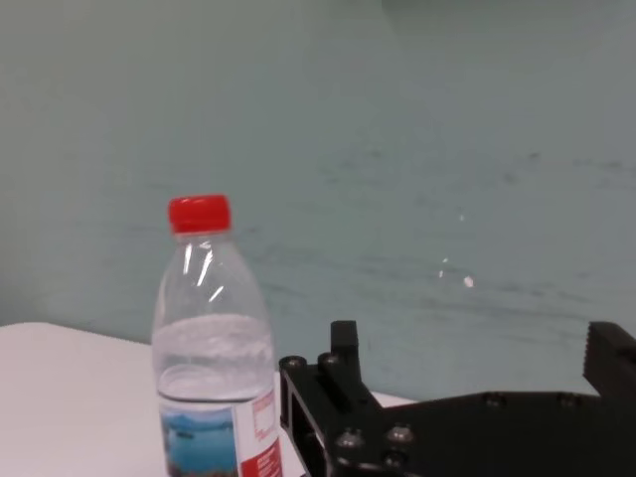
* **real distance point (466, 136) to point (88, 168):** 0.536 m.
* **which nearer point (88, 168) or point (204, 38):** Point (204, 38).
* **point (466, 136) camera depth:** 0.516 m.
* **point (558, 62) distance from viewpoint:** 0.465 m.
* **distance from camera to point (405, 109):** 0.543 m.
